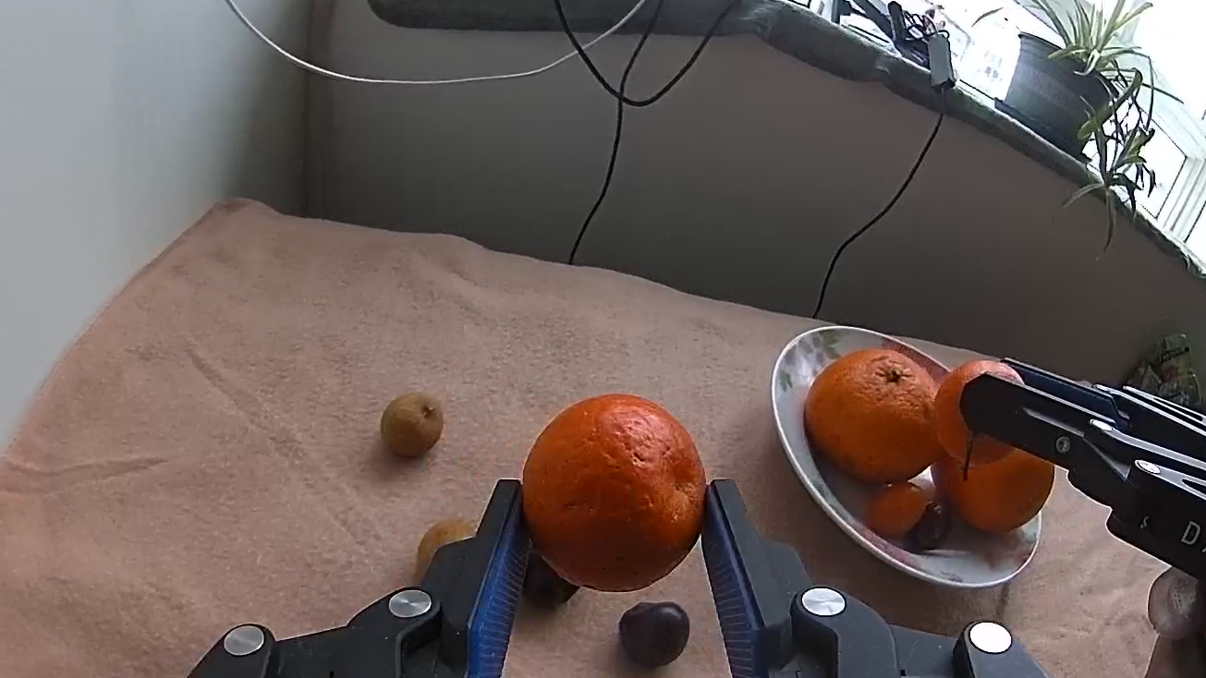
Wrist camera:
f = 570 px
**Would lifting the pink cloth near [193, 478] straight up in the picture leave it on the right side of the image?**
no

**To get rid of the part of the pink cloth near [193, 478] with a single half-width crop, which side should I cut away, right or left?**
left

